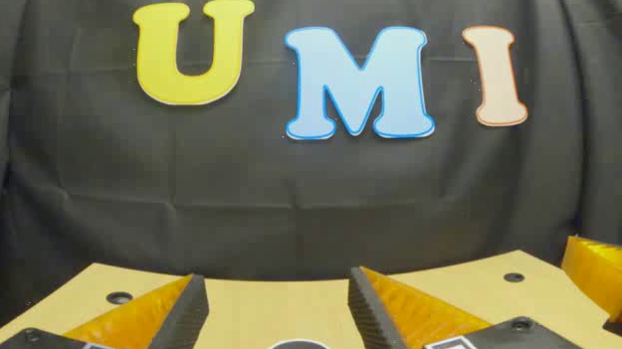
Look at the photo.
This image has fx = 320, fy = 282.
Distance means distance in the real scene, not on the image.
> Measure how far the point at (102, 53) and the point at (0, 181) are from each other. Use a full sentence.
The Euclidean distance from the point at (102, 53) to the point at (0, 181) measures 0.550 meters.
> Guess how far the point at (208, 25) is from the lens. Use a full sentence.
The camera sees the point at (208, 25) at a depth of 0.630 meters.
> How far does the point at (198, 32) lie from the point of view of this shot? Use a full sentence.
The point at (198, 32) appears at a camera distance of 0.629 meters.
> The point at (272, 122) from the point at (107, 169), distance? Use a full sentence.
The Euclidean distance from the point at (272, 122) to the point at (107, 169) measures 0.423 meters.
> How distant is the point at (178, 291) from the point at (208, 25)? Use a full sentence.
The point at (208, 25) and the point at (178, 291) sit about 0.699 meters from each other.
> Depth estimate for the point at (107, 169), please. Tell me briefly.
The depth of the point at (107, 169) is 0.658 meters.
